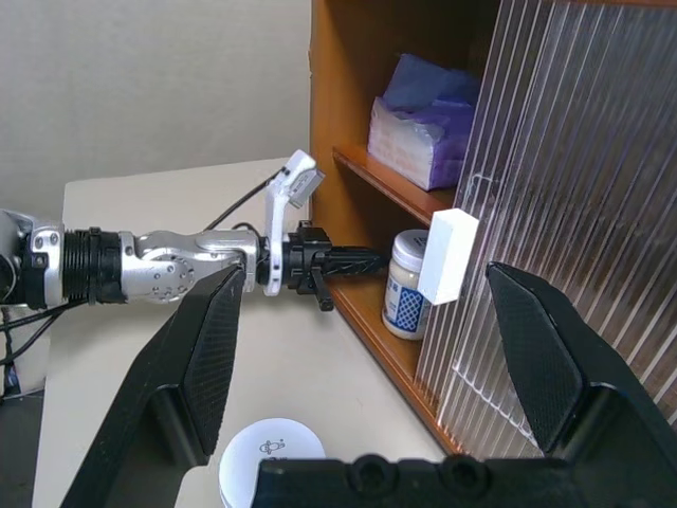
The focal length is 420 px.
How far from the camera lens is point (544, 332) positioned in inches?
3.13

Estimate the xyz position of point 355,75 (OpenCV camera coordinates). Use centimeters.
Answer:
(2.0, -15.4, 36.2)

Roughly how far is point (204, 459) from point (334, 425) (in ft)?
0.84

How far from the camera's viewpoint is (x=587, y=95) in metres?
0.16

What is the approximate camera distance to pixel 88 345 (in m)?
0.37

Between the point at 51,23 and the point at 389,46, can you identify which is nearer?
the point at 389,46

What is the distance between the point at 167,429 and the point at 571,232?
0.583ft

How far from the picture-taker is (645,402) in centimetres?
6.3

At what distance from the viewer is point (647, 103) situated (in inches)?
5.77

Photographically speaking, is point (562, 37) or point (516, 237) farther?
point (516, 237)

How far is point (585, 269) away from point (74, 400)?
1.190 ft

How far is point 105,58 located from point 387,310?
0.86 meters

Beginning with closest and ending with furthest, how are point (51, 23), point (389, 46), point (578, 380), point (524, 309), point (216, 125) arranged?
point (578, 380), point (524, 309), point (389, 46), point (51, 23), point (216, 125)

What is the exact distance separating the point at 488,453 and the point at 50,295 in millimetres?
312

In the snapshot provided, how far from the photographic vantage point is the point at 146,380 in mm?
67

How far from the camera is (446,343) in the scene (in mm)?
277

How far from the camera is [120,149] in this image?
973 millimetres

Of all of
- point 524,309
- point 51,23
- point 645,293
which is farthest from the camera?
point 51,23

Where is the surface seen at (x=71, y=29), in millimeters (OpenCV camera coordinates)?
(-523, -449, 827)

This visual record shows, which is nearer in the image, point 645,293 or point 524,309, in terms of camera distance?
point 524,309

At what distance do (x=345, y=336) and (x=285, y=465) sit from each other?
1.114 ft

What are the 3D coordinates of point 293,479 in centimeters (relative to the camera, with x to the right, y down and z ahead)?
(-0.6, 3.3, 6.0)

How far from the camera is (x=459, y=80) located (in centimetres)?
33.1
